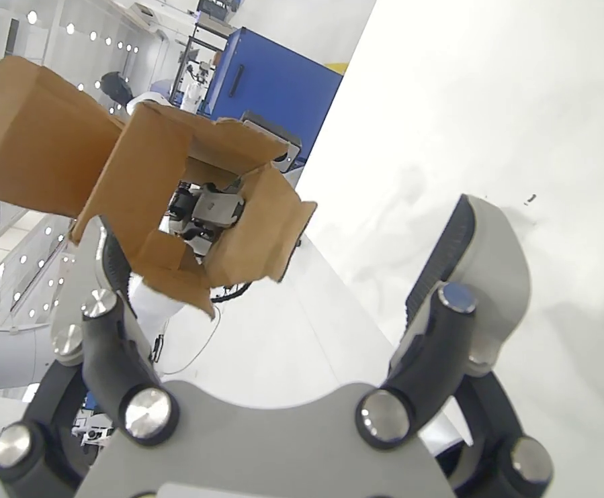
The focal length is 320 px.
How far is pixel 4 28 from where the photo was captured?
11.980ft

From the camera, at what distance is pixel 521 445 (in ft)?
0.247

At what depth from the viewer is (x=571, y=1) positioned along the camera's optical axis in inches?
11.65

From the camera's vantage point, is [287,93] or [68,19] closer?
[287,93]

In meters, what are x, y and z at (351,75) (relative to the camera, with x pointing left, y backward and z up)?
(-0.110, -0.629, 0.348)

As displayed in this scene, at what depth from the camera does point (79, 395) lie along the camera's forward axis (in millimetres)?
81

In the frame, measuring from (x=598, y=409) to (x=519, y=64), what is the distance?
31.6cm

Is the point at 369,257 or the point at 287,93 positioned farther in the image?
the point at 287,93

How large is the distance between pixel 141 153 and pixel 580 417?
0.331 m

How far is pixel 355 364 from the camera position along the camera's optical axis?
1.523 m

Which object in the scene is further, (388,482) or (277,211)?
(277,211)

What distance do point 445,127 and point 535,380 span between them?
27.9 centimetres

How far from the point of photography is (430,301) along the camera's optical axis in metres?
0.081

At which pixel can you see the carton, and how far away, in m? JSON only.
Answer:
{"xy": [125, 172], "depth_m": 0.160}

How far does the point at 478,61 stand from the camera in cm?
38.0

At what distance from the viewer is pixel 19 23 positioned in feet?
12.574

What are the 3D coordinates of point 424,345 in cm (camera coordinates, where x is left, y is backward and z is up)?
(-2.6, -7.4, -2.0)

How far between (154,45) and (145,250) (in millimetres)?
7116
